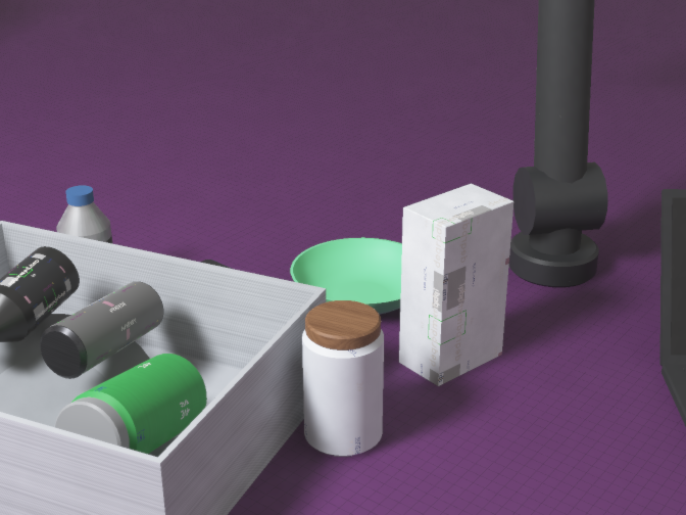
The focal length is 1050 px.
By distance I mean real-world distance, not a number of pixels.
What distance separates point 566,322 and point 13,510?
2.105 ft

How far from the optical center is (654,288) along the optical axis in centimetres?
128.3

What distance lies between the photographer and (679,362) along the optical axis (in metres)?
1.108

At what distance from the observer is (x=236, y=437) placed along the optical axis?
2.966 ft

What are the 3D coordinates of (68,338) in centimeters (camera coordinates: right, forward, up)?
(-24.9, 95.5, -7.4)

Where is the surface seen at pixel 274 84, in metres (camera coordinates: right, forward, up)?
(-0.133, 2.022, 0.334)

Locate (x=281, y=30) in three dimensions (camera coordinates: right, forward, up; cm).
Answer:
(-14.1, 238.5, 51.8)

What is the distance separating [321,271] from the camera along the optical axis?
4.240 feet

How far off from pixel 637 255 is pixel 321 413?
0.586 m

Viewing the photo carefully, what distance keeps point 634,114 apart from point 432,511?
114.6 centimetres

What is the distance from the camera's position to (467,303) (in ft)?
3.523

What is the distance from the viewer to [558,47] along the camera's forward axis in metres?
1.202

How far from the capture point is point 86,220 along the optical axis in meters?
1.191

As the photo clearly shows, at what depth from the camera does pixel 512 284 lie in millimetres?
1293

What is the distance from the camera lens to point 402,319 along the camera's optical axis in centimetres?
110.6

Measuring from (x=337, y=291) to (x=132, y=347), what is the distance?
298mm
